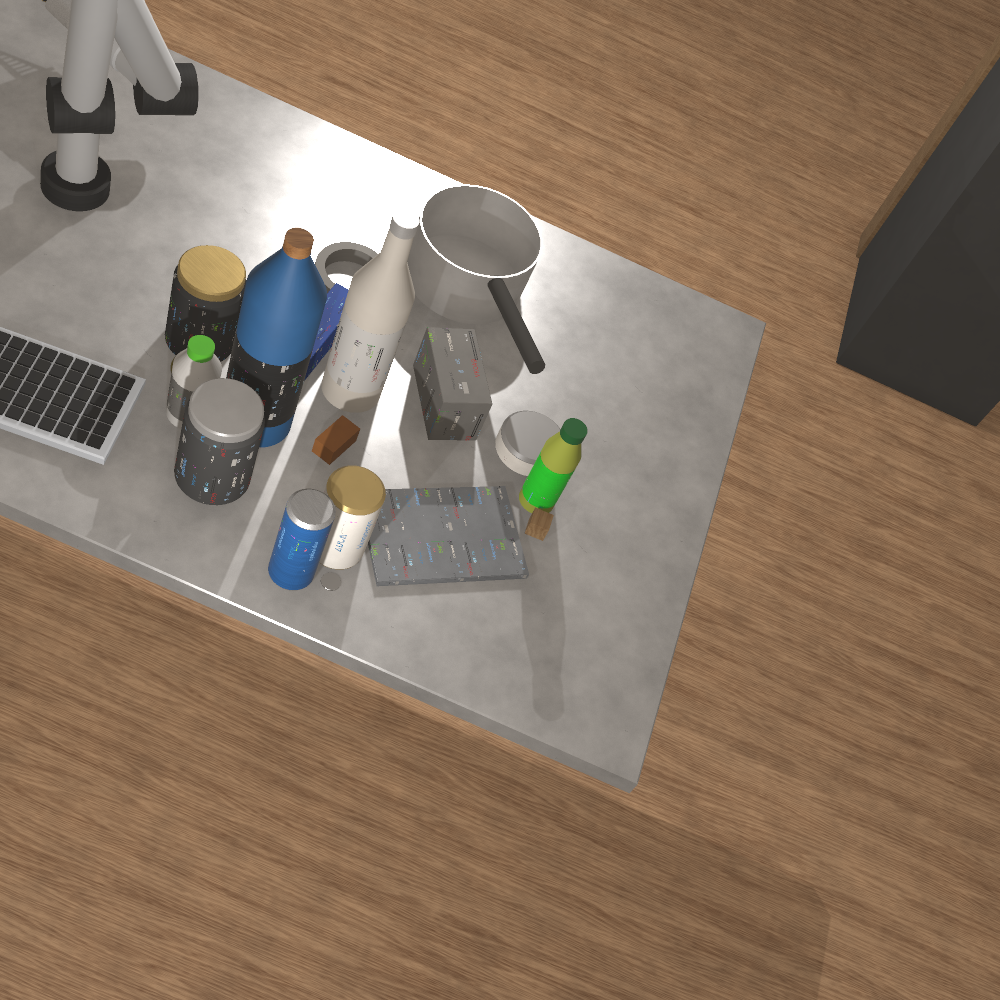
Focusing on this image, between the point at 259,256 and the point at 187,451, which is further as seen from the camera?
the point at 259,256

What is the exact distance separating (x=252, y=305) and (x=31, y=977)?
0.995 meters

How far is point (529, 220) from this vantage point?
1.907m

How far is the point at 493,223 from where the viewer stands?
195.2 cm

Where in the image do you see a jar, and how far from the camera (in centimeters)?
(205,299), 162.4 centimeters

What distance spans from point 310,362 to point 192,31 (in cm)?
162.3

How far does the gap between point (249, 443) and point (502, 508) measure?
13.45 inches

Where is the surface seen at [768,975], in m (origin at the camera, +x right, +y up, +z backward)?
(0.418, -0.741, -2.180)

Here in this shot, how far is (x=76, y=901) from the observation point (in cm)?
194.5

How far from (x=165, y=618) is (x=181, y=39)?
142.8 cm

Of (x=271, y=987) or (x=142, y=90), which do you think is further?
(x=271, y=987)

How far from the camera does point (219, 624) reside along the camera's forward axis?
2250 mm

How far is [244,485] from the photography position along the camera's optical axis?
1.605m

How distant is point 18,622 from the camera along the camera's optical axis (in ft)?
7.064

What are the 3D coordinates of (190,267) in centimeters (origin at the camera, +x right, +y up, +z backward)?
(-36.0, 27.1, -163.0)

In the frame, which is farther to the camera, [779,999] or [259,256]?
[779,999]

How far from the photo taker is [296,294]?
1482 mm

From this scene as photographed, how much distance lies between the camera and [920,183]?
9.817 ft
